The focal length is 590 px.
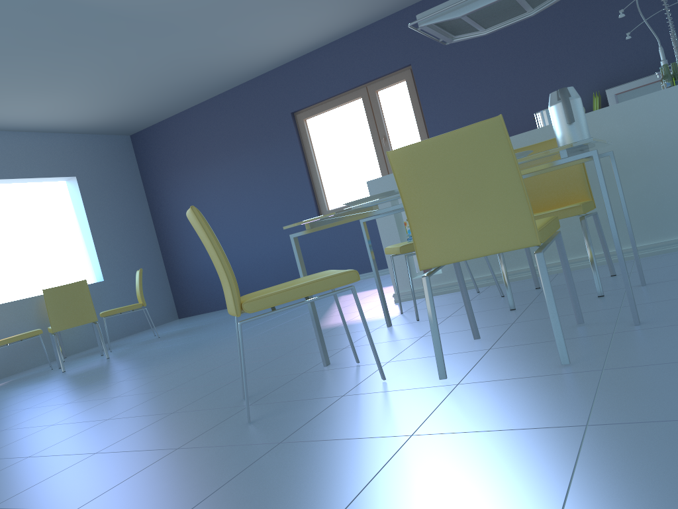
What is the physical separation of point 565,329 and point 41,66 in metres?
4.72

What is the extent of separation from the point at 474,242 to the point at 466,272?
1.88 metres

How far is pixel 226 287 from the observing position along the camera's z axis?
1866 mm

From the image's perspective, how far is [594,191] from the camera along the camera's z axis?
3112mm

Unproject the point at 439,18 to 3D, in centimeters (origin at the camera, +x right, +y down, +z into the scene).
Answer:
(58, -136, 339)

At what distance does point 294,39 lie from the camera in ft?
19.0

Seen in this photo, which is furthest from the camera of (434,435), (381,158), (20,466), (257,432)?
(381,158)

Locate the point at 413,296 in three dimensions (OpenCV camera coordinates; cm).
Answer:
(37, 21, 288)

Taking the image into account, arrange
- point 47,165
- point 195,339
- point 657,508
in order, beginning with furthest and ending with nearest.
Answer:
point 47,165
point 195,339
point 657,508

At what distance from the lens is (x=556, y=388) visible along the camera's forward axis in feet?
4.70

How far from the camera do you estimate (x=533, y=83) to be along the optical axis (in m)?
5.24

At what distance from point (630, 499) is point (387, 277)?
4993 millimetres

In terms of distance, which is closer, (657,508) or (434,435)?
(657,508)

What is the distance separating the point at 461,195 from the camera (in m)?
1.67

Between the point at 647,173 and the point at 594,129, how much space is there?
347 mm

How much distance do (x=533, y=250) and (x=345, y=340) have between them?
1236 millimetres

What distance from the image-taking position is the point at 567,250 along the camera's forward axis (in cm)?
322

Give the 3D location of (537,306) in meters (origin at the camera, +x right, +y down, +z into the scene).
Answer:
(0.84, 0.22, 2.49)

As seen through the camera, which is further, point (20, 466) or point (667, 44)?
point (667, 44)

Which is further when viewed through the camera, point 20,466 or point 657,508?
point 20,466

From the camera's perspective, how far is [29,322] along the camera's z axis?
6.06 m

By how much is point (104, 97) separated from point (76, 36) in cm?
158

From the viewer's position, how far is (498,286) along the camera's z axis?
2.94 metres
